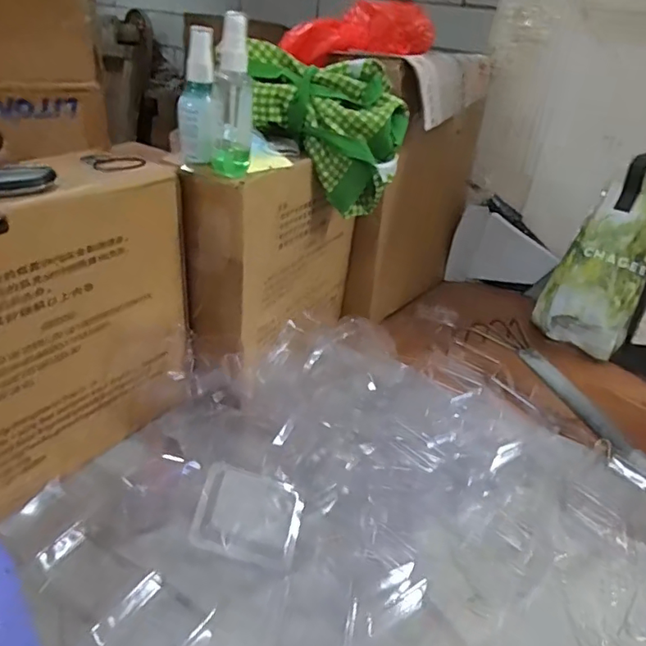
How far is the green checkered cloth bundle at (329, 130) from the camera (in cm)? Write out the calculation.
Edge pixels: (345, 60), (345, 218)
Physical size ≈ 18.0 cm
Apparent size = 218 − 60 = 158 px
Focal length ≈ 540 px
Depth = focal length × physical size ÷ apparent size = 540 × 18.0 ÷ 158 = 61.5 cm
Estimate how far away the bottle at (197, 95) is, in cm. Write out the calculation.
Edge pixels: (196, 25), (194, 164)
Physical size ≈ 13.1 cm
Apparent size = √((196 − 194)² + (164 − 25)²) = 139 px
Depth = focal length × physical size ÷ apparent size = 540 × 13.1 ÷ 139 = 50.9 cm
